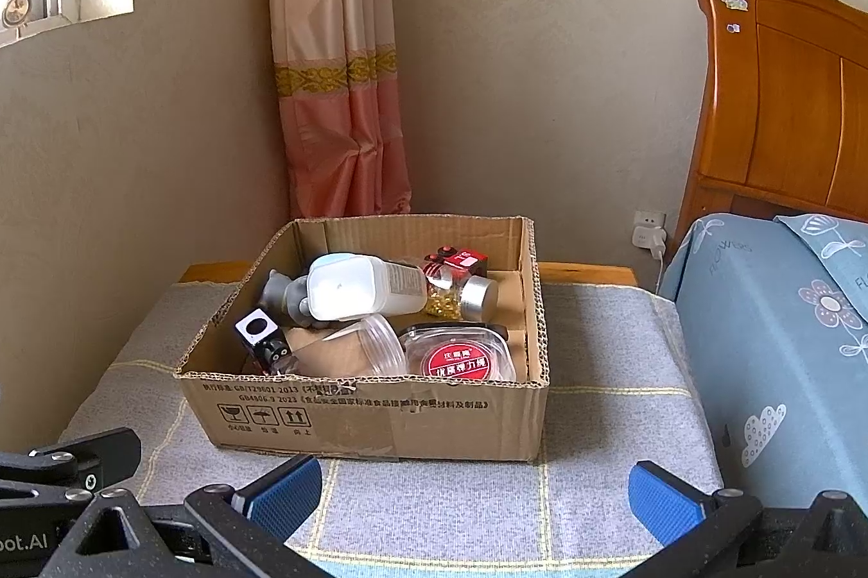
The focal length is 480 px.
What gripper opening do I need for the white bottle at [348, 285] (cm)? 4.3 centimetres
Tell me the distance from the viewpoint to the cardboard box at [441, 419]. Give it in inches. 11.7 inches
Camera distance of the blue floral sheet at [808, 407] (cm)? 54.0 centimetres
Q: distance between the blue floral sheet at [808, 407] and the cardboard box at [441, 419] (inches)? 21.2 inches
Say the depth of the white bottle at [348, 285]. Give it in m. 0.341 metres
